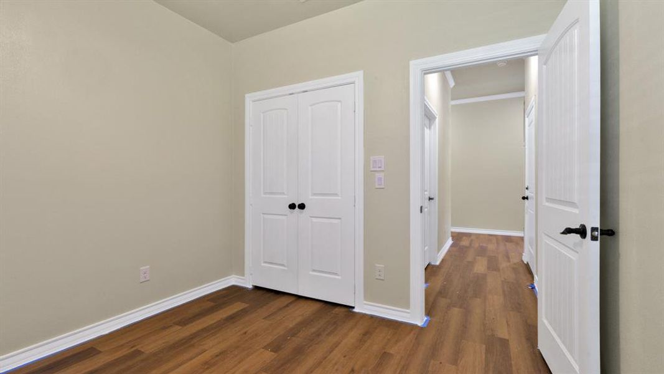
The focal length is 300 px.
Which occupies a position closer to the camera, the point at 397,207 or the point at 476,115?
the point at 397,207

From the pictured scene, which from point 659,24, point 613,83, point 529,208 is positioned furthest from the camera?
point 529,208

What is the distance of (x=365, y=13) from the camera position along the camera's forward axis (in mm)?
2701

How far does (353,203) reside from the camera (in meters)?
2.80

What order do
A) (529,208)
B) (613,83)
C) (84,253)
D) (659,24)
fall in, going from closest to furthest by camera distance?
(659,24), (613,83), (84,253), (529,208)

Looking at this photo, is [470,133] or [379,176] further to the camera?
[470,133]

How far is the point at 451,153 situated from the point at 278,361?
6.17 metres

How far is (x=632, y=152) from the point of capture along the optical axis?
128 cm

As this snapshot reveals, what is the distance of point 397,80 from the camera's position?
8.46 feet

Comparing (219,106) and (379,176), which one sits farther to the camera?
(219,106)

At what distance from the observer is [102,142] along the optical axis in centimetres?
239

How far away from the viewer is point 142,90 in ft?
8.69

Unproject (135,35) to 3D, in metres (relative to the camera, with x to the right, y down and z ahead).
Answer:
(-1.67, -1.28, 2.59)

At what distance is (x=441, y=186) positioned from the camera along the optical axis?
4805mm

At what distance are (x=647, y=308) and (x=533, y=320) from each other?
1.59 meters

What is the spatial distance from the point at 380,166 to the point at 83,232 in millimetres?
2371

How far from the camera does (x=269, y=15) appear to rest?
9.70ft

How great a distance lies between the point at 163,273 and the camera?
280cm

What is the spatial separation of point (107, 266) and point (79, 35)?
5.77 feet

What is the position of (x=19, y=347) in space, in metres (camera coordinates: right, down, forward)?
(-2.01, 1.03, 1.95)

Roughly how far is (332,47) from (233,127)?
1.46m

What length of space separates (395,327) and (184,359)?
5.03 ft

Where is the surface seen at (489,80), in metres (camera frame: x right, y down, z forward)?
(2.85, -1.93, 5.50)
